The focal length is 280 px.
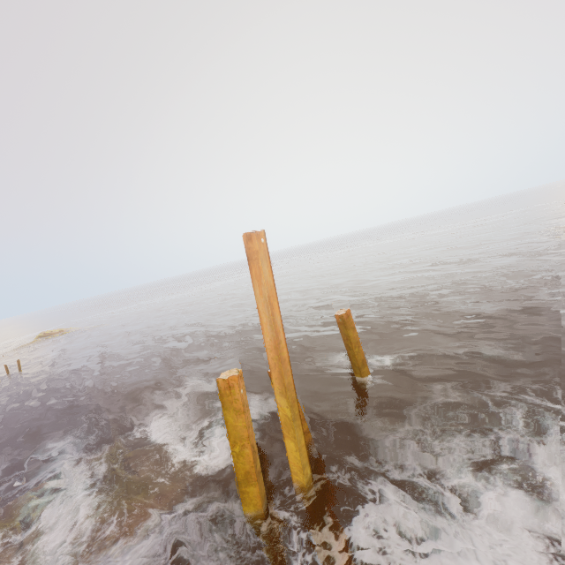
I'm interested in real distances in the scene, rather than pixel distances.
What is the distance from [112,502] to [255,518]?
4.24m

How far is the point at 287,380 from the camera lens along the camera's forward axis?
533 centimetres

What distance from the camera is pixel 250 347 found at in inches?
711

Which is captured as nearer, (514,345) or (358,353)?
(358,353)

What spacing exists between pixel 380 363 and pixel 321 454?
5.32 m

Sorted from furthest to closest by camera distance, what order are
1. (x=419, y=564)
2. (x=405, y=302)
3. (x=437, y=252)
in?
(x=437, y=252) → (x=405, y=302) → (x=419, y=564)

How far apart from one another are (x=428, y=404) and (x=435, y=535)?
394 cm

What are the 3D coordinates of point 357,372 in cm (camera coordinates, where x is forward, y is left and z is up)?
(917, -245, -291)

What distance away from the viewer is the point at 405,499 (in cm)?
585

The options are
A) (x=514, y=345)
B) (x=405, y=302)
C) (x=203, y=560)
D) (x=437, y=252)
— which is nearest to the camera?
(x=203, y=560)

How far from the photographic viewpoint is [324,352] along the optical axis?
14.3 meters

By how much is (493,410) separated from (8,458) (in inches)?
702

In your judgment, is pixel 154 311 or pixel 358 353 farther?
pixel 154 311

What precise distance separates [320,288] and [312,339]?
17.0 m

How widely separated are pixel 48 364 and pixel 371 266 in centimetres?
3992

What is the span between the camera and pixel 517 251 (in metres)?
26.8

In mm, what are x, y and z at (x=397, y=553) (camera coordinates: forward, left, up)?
(4941, -2015, -4733)

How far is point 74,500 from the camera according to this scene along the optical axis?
7508 mm

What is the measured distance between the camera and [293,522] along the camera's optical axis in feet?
19.5

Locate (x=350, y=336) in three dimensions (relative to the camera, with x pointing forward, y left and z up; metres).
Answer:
(8.76, -2.09, -1.68)

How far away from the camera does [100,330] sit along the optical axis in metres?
44.3

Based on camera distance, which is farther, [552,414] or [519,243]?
[519,243]

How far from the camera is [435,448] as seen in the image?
6.93 metres
